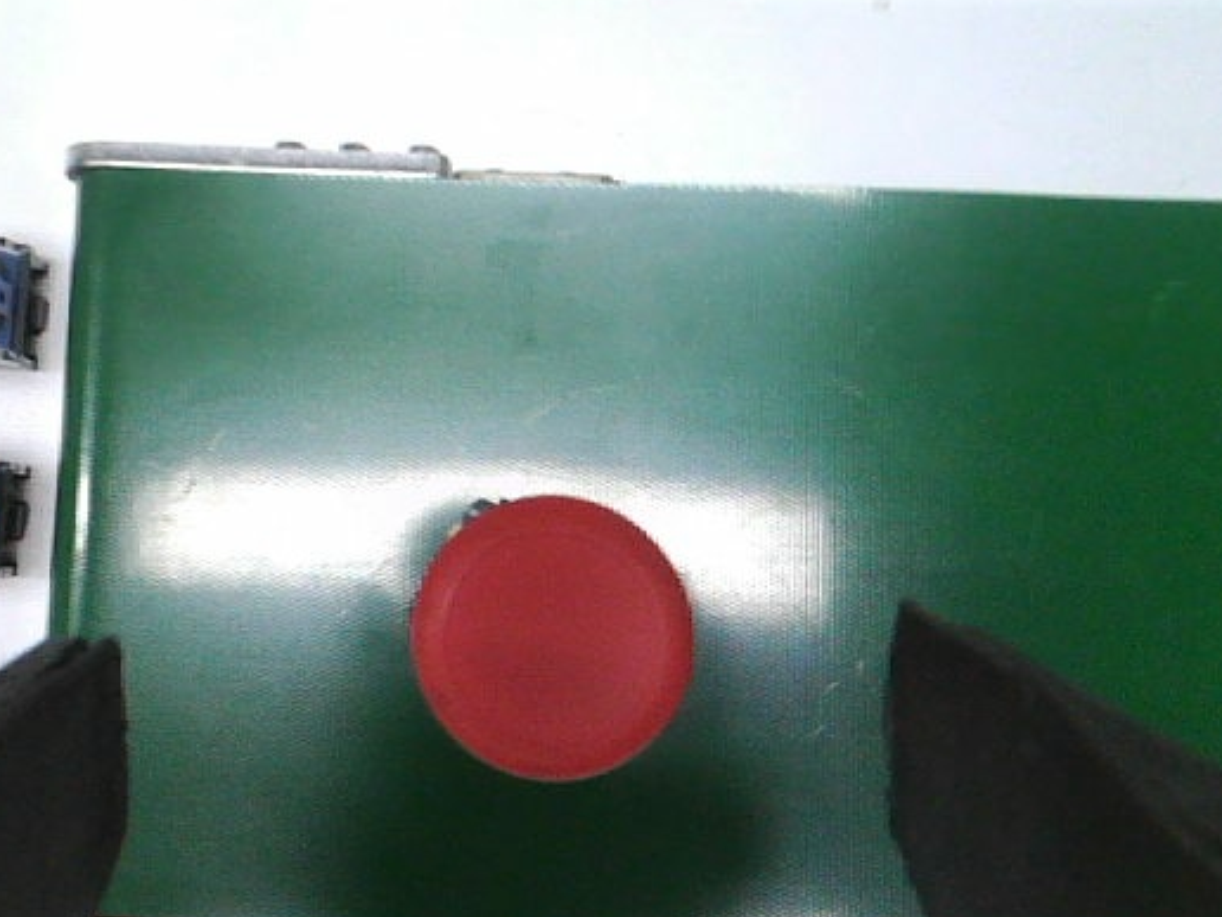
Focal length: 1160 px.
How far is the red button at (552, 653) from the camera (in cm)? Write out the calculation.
Physical span ≈ 3.8 cm
Edge pixels: (552, 496), (552, 778)
Span in pixels = 778 − 496 = 282 px
Depth = focal length × physical span ÷ span in pixels = 1160 × 3.8 ÷ 282 = 15.6 cm
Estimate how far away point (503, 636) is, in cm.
15.9
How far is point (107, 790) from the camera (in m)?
0.099
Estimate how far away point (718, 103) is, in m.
0.307
